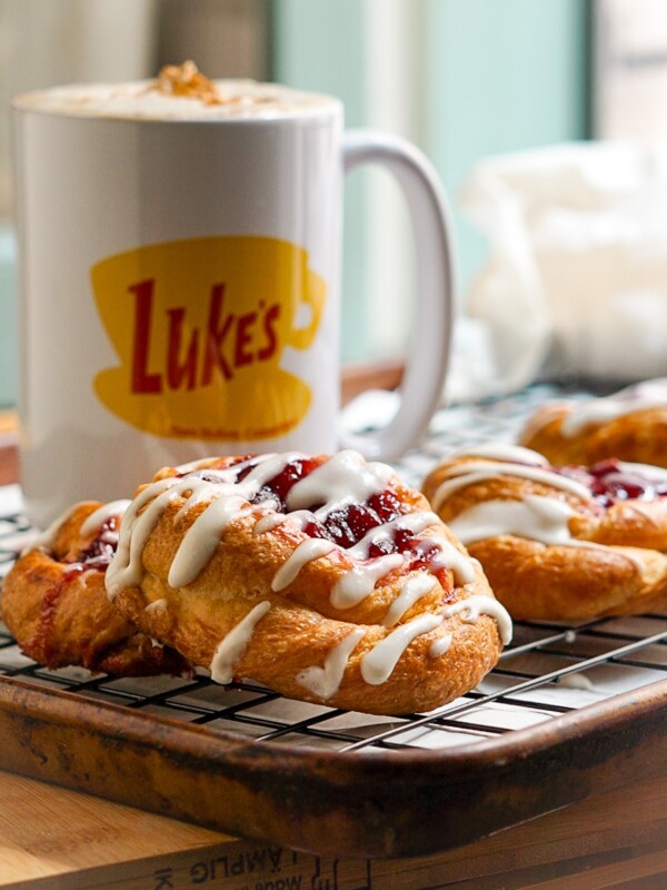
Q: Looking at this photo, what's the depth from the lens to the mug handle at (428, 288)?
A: 64.6 centimeters.
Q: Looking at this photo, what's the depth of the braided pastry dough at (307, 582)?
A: 44.9 centimeters.
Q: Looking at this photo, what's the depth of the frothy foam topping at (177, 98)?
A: 55.6 centimeters.
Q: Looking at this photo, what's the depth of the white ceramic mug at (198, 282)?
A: 55.0 centimeters.
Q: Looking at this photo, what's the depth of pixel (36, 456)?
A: 57.7 centimeters.
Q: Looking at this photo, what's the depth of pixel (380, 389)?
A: 79.7 centimeters.
